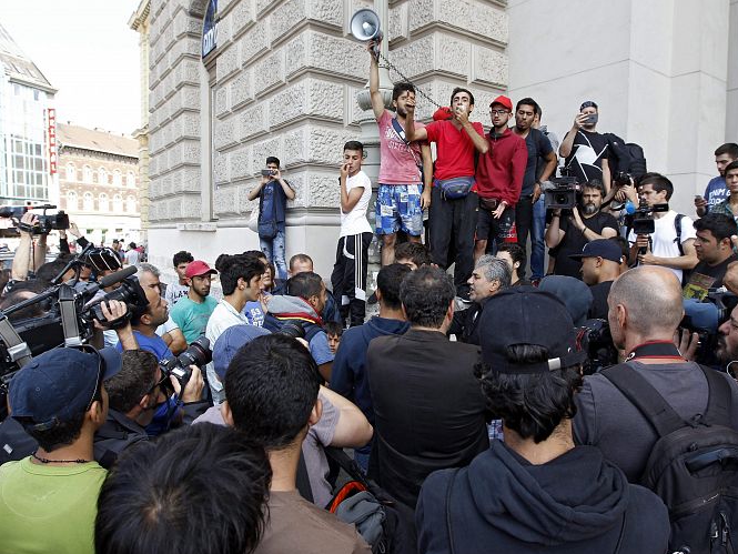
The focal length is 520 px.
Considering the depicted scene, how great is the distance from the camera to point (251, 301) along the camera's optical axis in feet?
12.7

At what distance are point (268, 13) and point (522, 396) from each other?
26.4ft

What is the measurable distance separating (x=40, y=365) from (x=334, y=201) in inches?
214

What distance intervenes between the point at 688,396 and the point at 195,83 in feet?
42.0

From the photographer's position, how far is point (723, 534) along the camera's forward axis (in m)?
1.35

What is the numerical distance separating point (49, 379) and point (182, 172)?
1176cm

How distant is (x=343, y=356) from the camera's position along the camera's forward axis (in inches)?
105

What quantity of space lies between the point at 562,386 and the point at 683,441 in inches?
17.1

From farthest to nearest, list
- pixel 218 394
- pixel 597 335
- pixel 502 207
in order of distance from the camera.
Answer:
pixel 502 207
pixel 218 394
pixel 597 335

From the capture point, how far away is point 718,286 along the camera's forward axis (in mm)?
3141

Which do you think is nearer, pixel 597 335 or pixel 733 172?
pixel 597 335

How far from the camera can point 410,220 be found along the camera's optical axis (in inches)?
204

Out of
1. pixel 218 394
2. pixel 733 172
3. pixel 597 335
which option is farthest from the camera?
pixel 733 172

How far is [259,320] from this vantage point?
12.4 ft

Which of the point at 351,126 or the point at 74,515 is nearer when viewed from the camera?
the point at 74,515

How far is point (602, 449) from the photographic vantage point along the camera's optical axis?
153 cm

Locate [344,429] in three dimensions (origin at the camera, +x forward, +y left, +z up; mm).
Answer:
(1921, 88, -559)

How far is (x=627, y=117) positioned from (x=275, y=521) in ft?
20.5

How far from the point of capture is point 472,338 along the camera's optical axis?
9.85ft

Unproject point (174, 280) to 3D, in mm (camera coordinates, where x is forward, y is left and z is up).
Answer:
(11663, 4274, -73)

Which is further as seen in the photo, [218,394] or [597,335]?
[218,394]

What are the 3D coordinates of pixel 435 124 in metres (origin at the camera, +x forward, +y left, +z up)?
(5.18, -0.67, 1.52)

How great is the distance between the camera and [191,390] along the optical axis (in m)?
2.57
